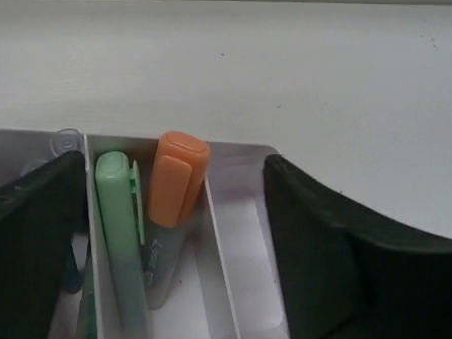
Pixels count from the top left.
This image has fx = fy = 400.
**You're trying to reach the organizer at pixel [223, 308]. Move left or right?**
right

**Estimate how far from the lens the organizer at pixel [223, 308] is.**
6.5 inches

